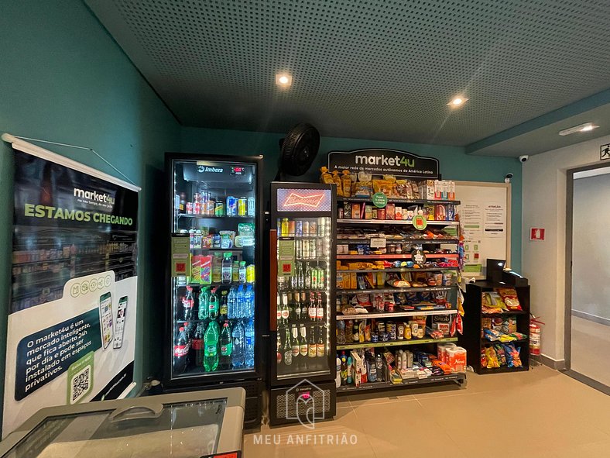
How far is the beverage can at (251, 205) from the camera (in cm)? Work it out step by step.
Edges: (251, 196), (251, 216)
Actual size ≈ 17.9 cm
Size in the image = 216 - 196 = 20 px
Focal length ≈ 240 px
Depth = focal length · actual size / size in the image = 240 · 17.9 / 20 = 214.8 cm
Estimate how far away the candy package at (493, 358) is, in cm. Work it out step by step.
Edges: (491, 346), (493, 368)
Actual size ≈ 27.2 cm
Size in the image = √((493 - 491)² + (368 - 346)²) = 22 px
Depth = focal length · actual size / size in the image = 240 · 27.2 / 22 = 296.7 cm
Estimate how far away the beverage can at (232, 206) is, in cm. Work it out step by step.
Edges: (231, 195), (231, 216)
Actual size ≈ 18.5 cm
Size in the image = 216 - 195 = 21 px
Depth = focal length · actual size / size in the image = 240 · 18.5 / 21 = 211.4 cm
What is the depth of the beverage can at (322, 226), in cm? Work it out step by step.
Edges: (322, 217), (321, 236)
Actual size ≈ 19.8 cm
Size in the image = √((322 - 321)² + (236 - 217)²) = 19 px
Depth = focal length · actual size / size in the image = 240 · 19.8 / 19 = 250.1 cm
